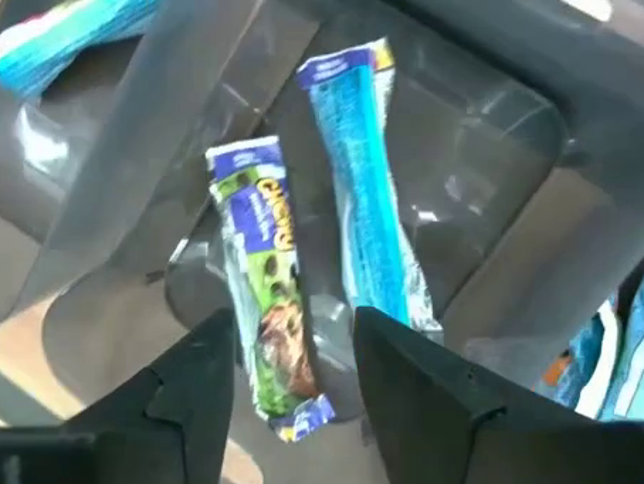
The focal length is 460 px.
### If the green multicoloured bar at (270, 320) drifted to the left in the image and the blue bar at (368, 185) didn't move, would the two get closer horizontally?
No.

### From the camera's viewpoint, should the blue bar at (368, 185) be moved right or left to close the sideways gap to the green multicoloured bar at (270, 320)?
Left.

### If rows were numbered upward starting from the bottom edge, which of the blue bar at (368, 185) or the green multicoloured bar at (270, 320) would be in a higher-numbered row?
The blue bar.

